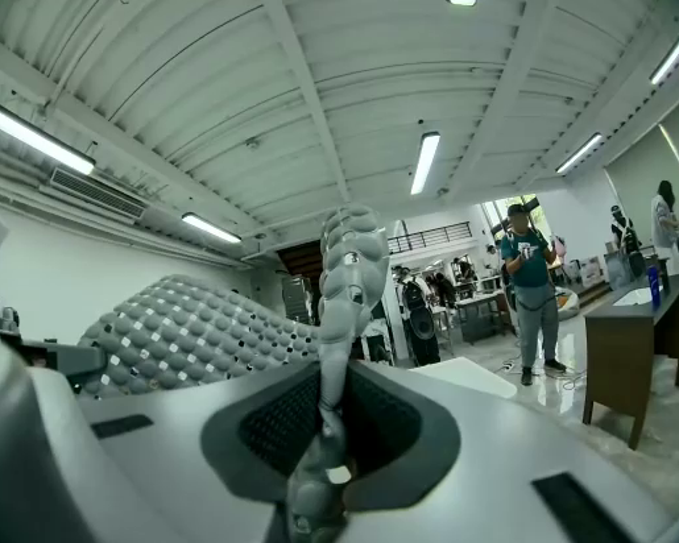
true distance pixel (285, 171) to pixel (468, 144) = 244cm.
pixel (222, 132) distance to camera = 144cm.
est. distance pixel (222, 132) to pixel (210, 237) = 238cm.
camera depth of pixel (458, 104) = 149cm.
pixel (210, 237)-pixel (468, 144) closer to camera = Pixel (468, 144).
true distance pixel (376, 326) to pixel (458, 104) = 314cm.
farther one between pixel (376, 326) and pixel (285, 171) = Pixel (376, 326).
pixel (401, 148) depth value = 213cm.
